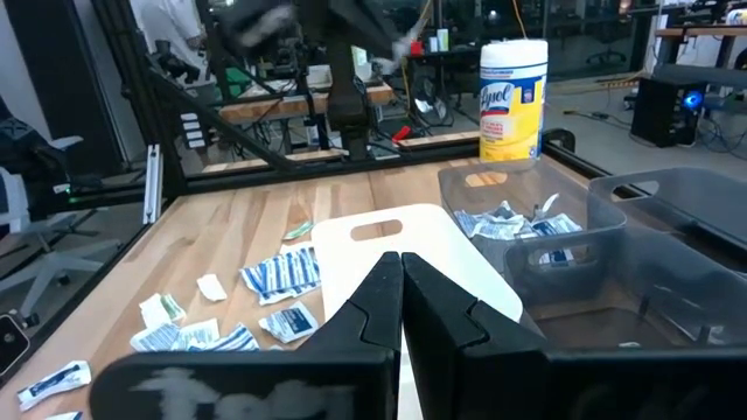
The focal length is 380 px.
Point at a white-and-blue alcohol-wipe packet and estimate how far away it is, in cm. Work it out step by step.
Location: (292, 324)
Edges: (271, 333), (311, 315)
Size in the image = √((311 − 271)² + (333 − 315)²) = 44 px
Physical size ≈ 4.3 cm
Depth = focal length × physical size / size in the image = 380 × 4.3 / 44 = 37.1 cm
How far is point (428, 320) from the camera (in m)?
0.077
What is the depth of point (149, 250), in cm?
55.1
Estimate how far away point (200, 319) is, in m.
0.399
